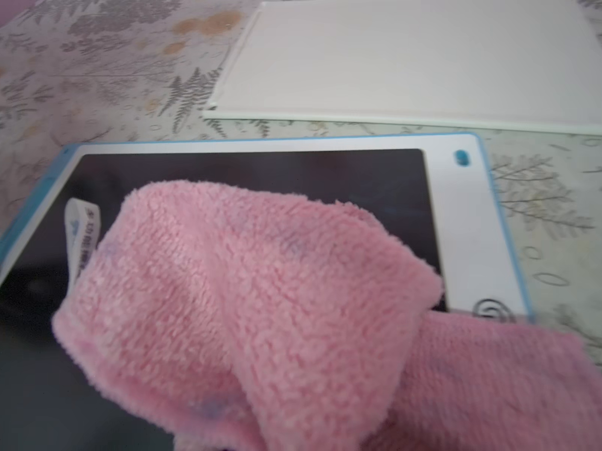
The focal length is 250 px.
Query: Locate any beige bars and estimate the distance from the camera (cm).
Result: I don't see any beige bars in this image.
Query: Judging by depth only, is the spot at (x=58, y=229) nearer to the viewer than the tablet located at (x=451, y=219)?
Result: no
